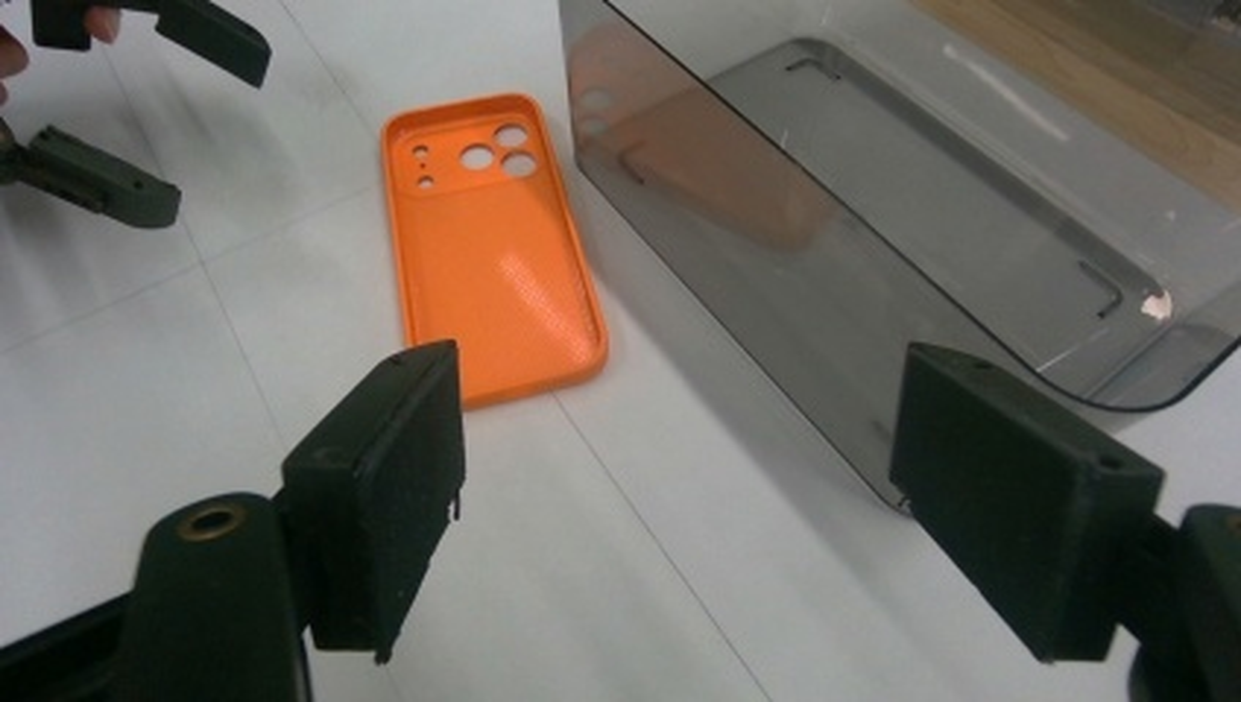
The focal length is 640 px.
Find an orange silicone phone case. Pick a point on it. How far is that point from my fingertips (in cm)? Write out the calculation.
Where the fingertips would meet: pixel (669, 387), depth ≈ 11.2 cm
Orange silicone phone case: pixel (493, 273), depth ≈ 26.8 cm
Forward = object depth − fingertip depth = 26.8 − 11.2 = 15.6 cm
Right of the fingertips ≈ -6.2 cm
Down from the fingertips ≈ -3.9 cm
Total distance = √(forward² + right² + down²) = √(15.6² + (-6.2)² + (-3.9)²) = 17.2 cm
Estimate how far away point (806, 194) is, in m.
0.168
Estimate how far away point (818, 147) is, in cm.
30.3
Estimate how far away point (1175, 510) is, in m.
0.220
